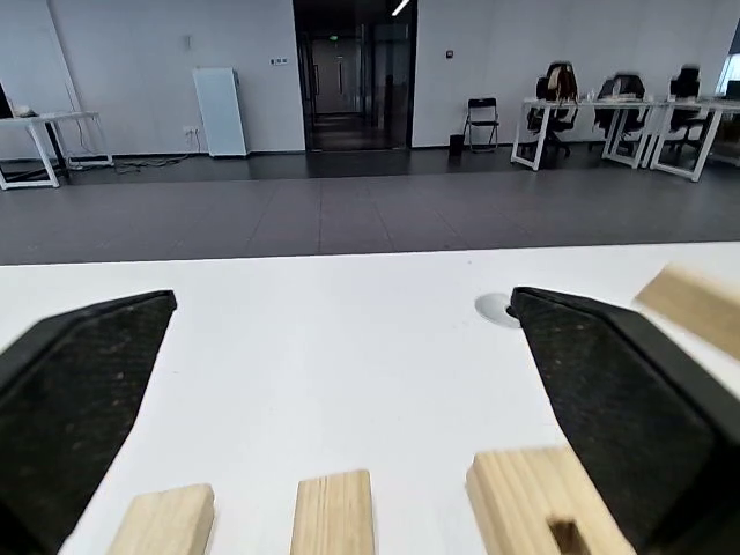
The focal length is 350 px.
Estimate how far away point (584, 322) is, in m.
0.07
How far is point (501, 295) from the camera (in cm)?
39.1
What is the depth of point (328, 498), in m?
0.17
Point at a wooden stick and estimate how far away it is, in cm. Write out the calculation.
Position in the image: (165, 523)
Opposite edges: (124, 519), (213, 519)
Span in pixels = 213 - 124 = 89 px
Real span: about 4.2 cm
Distance from the camera = focal length * real span / span in pixels = 350 * 4.2 / 89 = 16.5 cm
